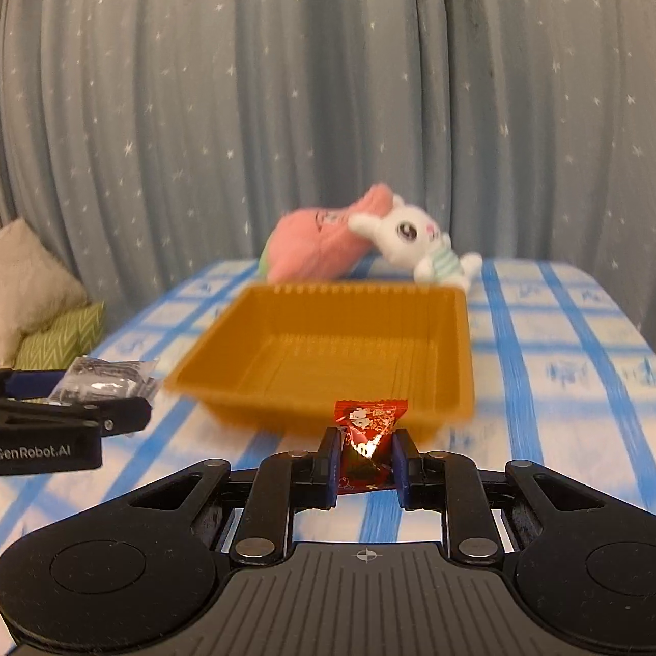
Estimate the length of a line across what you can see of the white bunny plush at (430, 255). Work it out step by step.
Physical span ≈ 14.9 cm
Edges: (383, 218), (469, 286)
Span in pixels = √((469 − 383)² + (286 − 218)²) = 110 px
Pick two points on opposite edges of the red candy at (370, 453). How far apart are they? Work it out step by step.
Physical span ≈ 3.4 cm
Edges: (370, 401), (371, 490)
Span in pixels = √((371 − 370)² + (490 − 401)²) = 89 px
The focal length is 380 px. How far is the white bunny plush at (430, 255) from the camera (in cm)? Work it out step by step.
Depth = focal length × physical span ÷ span in pixels = 380 × 14.9 ÷ 110 = 51.5 cm
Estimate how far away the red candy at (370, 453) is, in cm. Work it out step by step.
Depth = focal length × physical span ÷ span in pixels = 380 × 3.4 ÷ 89 = 14.5 cm
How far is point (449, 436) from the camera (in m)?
0.327
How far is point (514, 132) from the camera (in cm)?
57.8
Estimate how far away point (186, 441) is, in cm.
33.5
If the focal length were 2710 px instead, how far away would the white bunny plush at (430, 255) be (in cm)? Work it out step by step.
Depth = focal length × physical span ÷ span in pixels = 2710 × 14.9 ÷ 110 = 367.1 cm
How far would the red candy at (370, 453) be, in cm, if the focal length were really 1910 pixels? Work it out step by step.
Depth = focal length × physical span ÷ span in pixels = 1910 × 3.4 ÷ 89 = 73.0 cm
